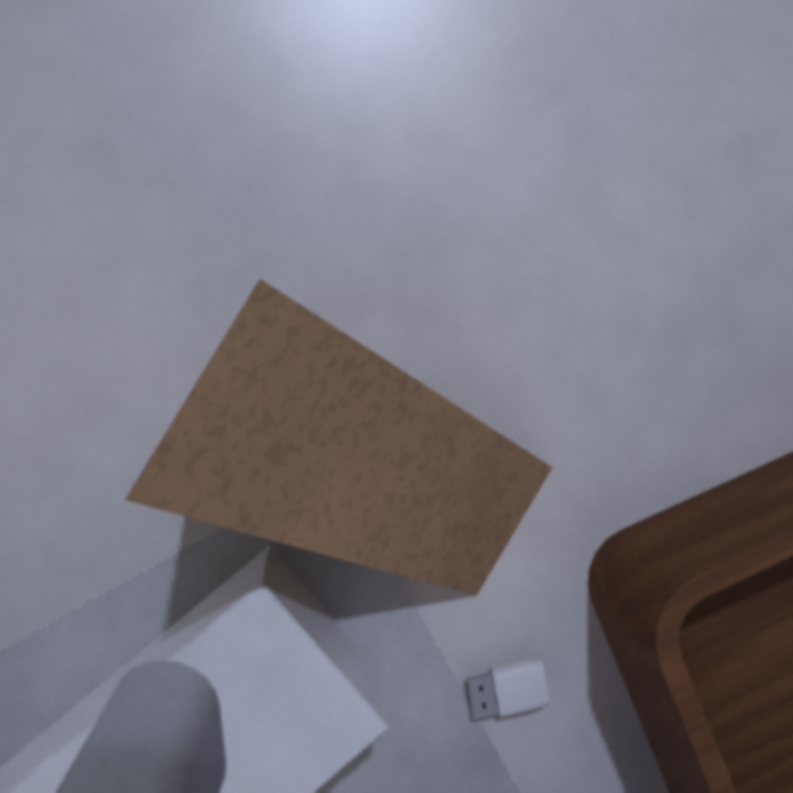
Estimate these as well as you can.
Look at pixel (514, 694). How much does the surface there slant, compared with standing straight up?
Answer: 90°
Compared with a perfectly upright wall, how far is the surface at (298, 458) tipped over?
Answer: 39°
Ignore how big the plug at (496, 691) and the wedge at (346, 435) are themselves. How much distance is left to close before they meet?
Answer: 25 mm
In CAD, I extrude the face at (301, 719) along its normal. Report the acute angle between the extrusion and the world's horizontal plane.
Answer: 90°
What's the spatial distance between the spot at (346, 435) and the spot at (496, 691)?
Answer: 138 mm
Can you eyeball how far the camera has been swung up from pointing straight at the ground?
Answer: 5°
